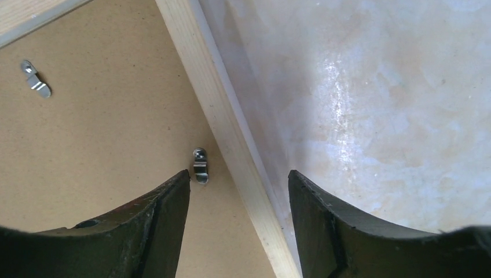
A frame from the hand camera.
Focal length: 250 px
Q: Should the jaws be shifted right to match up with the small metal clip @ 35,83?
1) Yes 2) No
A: 2)
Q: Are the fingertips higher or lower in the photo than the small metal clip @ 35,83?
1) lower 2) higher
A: 1)
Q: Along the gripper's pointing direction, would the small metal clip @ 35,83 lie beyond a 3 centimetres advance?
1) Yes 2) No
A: 1)
